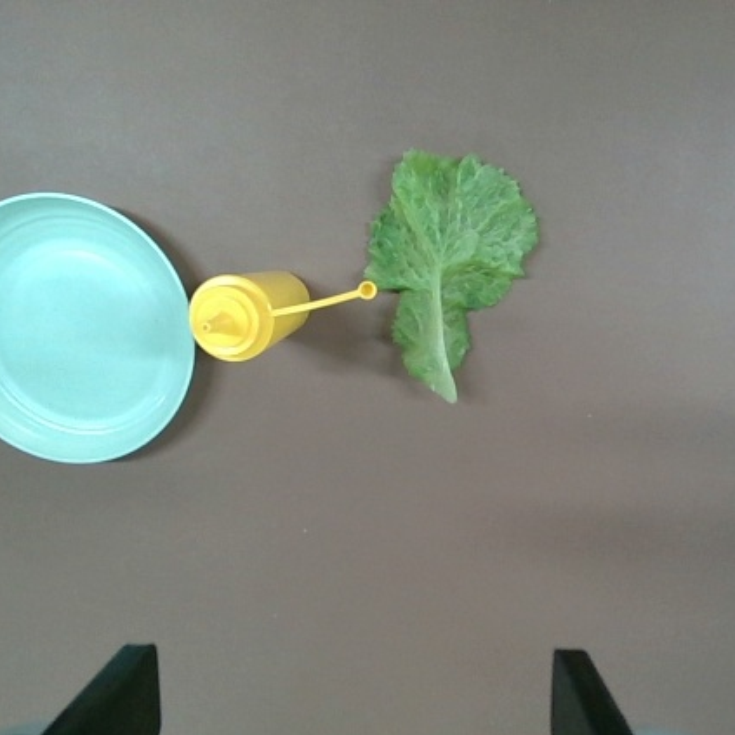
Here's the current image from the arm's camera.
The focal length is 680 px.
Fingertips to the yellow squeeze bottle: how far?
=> 23.7cm
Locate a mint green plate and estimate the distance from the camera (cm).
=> <59, 327>, 51.0cm
